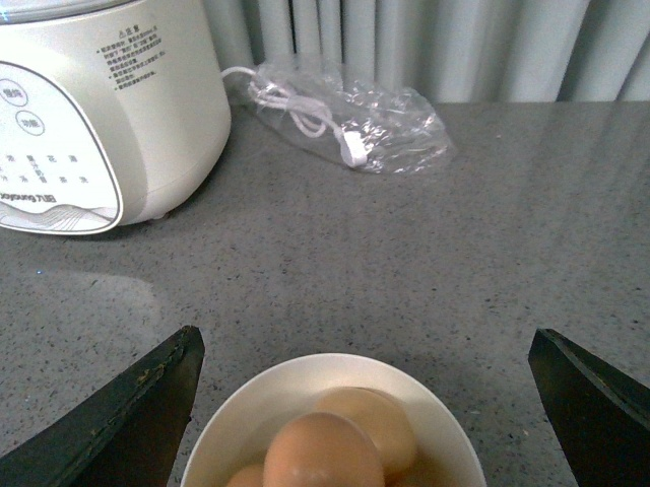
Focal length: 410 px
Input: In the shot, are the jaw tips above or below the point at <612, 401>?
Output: Above
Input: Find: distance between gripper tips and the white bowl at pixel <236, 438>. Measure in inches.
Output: 4.3 in
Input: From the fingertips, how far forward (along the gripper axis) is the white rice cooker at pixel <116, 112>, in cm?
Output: 19.2 cm
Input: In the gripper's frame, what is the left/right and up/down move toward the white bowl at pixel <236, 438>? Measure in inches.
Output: Left: 1.9 in / down: 3.7 in
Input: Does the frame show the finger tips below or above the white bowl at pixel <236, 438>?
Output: Above
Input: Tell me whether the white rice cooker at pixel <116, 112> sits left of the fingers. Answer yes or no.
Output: Yes
